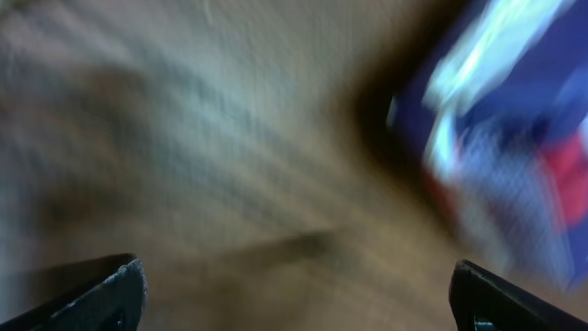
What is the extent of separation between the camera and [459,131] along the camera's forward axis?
0.115 metres

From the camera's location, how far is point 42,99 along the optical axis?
8.2 centimetres

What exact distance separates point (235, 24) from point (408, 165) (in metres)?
0.097

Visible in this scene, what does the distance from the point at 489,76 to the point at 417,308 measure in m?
0.116

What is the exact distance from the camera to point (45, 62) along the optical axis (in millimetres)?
81

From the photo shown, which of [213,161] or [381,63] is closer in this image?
[213,161]

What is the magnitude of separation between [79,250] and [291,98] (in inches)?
3.19

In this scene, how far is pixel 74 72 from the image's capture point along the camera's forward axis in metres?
0.085

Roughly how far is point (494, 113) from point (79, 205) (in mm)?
136

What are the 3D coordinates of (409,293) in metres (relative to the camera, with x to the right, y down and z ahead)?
(0.057, 0.064, 0.157)

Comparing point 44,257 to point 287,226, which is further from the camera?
point 287,226

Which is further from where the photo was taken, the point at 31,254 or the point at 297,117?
the point at 297,117

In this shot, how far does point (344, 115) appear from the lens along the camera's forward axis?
0.127m

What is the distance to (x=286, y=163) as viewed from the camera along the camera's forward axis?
4.63 inches

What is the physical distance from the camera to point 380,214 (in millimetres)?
142

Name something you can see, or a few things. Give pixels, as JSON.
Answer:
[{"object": "purple pack", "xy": [518, 132]}]

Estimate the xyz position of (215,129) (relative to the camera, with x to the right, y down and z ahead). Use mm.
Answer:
(-26, -12, 103)

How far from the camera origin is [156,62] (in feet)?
0.305
